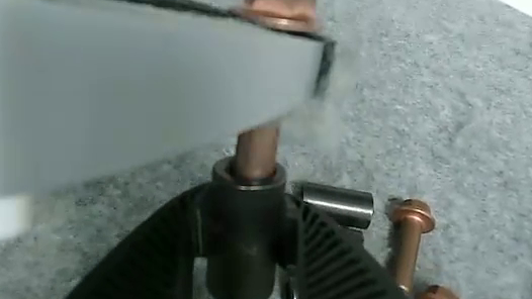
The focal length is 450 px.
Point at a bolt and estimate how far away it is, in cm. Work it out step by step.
Location: (415, 218)
Endpoints: (413, 199), (413, 277)
Size in the image = 277 - 199 = 78 px
Actual size: about 3.6 cm
Distance = focal length * actual size / size in the image = 450 * 3.6 / 78 = 20.8 cm
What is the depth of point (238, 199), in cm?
10.5
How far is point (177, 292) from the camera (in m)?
0.088
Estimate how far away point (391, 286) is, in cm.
8.8
